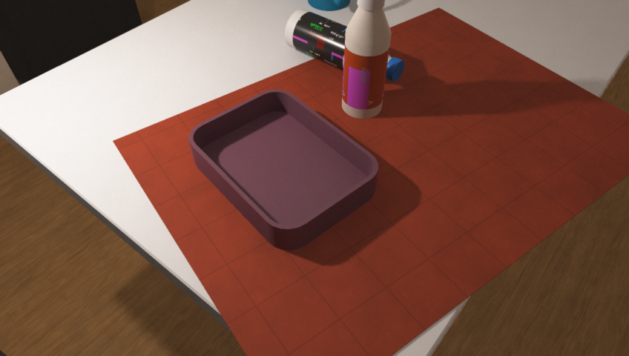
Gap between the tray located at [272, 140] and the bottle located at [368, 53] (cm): 5.6
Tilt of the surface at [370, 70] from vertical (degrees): 0
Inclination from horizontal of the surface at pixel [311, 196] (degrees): 0
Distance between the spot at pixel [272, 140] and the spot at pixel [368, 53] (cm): 15.2
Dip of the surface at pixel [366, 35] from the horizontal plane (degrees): 67
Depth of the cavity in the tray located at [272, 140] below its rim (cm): 3.1
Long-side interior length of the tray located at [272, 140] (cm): 18.2
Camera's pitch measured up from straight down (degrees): 42
